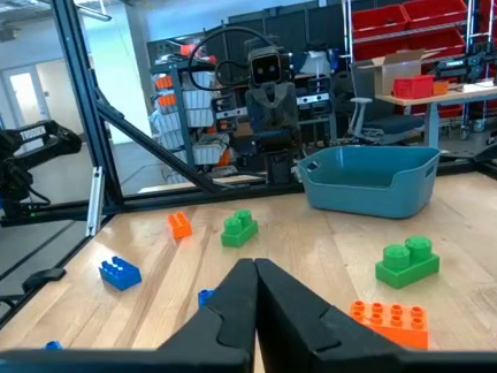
With fingers that open to 3.2 centimetres, is the green block near [411, 263] too wide for the gripper to close around it?
(1) Yes
(2) No
1
Direction in the image for moving the orange block near [397, 321] to the teal bin near [338, 168]? Pick up or down.
(1) up
(2) down
1
If the teal bin near [338, 168] were pushed to the green block near [411, 263], would it move closer to the viewer or farther from the viewer?
(1) farther
(2) closer
2
If the teal bin near [338, 168] is the reference, is the orange block near [397, 321] closer to the camera or farther away?
(1) closer
(2) farther
1
Take the green block near [411, 263] as the reference point: in the frame, is the teal bin near [338, 168] up or down from it?
(1) up
(2) down
1
